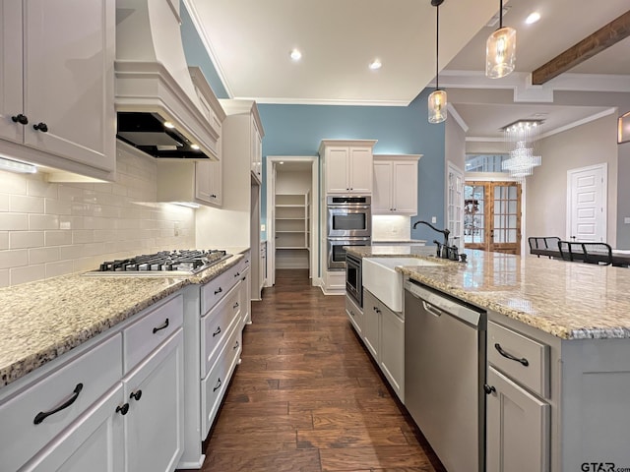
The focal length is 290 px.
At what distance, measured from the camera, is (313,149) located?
548 cm

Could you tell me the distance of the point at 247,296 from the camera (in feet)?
10.0

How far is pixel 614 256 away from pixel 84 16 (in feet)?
17.7

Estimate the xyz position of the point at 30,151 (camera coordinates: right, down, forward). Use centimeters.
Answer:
(-82, -24, 84)

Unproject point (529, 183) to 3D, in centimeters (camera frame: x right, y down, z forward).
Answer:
(581, -143, 796)

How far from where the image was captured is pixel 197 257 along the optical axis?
191 cm

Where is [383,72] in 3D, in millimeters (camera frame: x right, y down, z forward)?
(1023, -2450, 4383)

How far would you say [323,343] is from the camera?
2828 mm

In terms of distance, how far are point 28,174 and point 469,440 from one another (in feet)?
6.68

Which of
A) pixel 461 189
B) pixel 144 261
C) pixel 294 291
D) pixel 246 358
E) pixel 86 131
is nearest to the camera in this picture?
pixel 86 131

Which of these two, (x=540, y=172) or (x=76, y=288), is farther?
(x=540, y=172)

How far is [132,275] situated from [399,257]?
1979mm

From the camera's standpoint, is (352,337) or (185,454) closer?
(185,454)

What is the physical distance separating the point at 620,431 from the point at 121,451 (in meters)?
1.36

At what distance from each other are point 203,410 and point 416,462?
1.07 m

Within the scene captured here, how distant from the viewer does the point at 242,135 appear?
3176 millimetres

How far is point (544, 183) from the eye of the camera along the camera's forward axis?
7449mm

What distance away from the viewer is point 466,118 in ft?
20.6

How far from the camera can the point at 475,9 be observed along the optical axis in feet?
10.0

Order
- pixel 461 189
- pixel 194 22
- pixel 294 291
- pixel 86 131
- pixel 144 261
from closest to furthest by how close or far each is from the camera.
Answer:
pixel 86 131, pixel 144 261, pixel 194 22, pixel 294 291, pixel 461 189

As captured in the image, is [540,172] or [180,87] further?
[540,172]

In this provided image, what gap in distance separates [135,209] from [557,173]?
881 cm

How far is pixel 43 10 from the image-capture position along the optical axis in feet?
2.88
